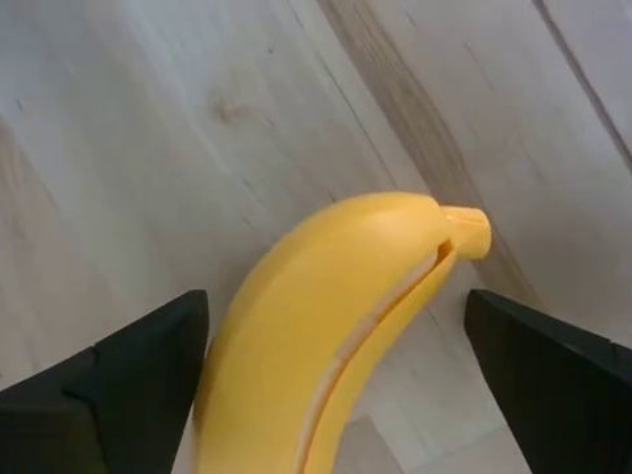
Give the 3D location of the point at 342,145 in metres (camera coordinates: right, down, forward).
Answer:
(0.007, -0.022, 0.105)

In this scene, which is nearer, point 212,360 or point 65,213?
point 212,360

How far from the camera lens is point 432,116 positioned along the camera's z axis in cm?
10.3

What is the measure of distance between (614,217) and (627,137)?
0.061ft

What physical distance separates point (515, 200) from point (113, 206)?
0.332ft

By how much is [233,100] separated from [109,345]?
0.064 meters

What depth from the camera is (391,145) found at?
0.341 feet

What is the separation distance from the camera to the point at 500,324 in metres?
0.094

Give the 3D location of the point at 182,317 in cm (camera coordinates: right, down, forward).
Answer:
(-2.7, 1.6, 8.7)

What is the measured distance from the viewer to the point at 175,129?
0.108 meters

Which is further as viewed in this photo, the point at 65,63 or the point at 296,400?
the point at 65,63

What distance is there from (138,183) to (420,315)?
79 millimetres

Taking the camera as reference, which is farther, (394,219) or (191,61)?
(191,61)

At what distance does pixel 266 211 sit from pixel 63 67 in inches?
2.54

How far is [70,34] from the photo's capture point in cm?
10.8

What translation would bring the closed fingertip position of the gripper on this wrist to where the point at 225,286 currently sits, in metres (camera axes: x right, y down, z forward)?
(-0.033, -0.005, 0.002)

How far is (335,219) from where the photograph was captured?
3.34 inches

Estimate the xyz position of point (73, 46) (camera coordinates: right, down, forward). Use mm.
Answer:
(-62, -49, 108)

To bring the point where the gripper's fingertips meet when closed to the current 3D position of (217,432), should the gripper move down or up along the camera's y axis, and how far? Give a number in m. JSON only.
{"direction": "down", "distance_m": 0.021}

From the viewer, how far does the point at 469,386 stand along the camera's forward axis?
10.9 cm

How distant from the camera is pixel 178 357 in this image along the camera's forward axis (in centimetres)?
8.5

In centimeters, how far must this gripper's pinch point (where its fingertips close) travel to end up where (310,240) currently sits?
3.2

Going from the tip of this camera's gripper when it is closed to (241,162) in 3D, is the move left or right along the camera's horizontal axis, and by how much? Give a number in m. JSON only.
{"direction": "left", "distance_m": 0.028}

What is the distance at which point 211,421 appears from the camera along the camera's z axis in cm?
8.7

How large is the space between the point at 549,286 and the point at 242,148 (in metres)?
0.082
